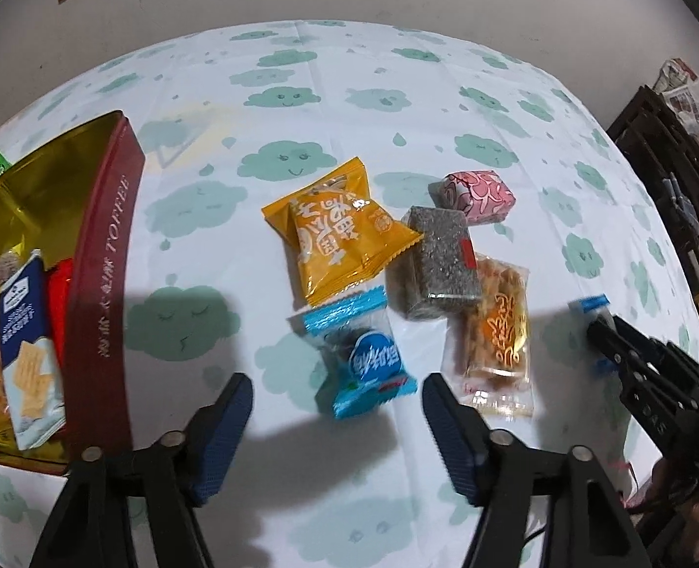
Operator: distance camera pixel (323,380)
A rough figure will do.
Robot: Around 14 cm.
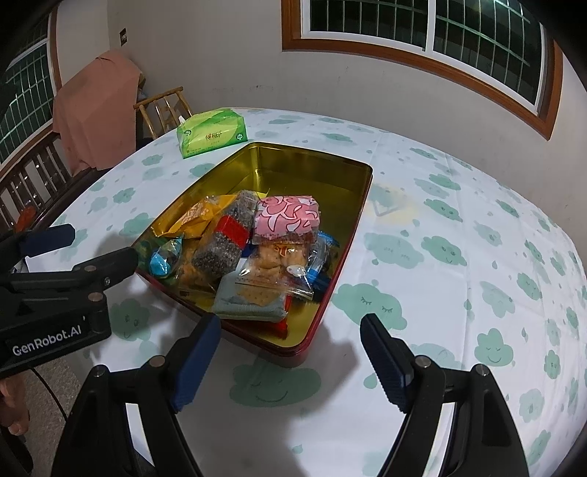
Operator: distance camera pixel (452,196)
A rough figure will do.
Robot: Around 30 cm.
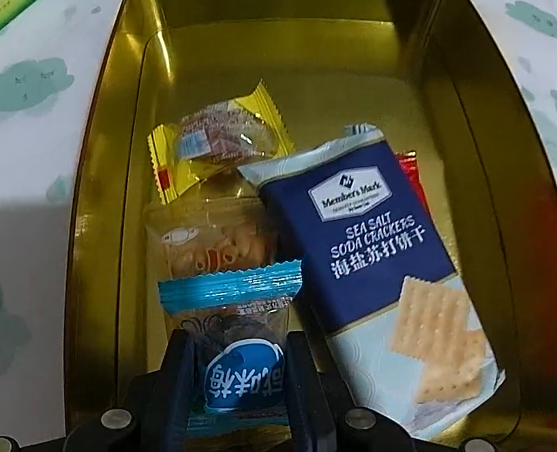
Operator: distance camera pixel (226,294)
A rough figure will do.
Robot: Around 11 cm.
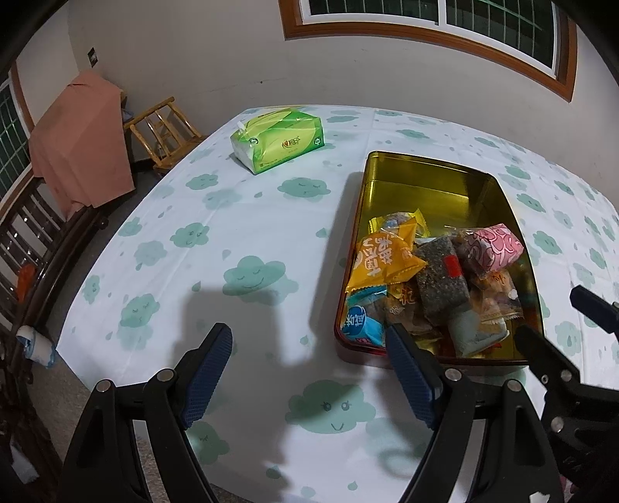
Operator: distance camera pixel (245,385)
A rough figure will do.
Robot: Around 17 cm.
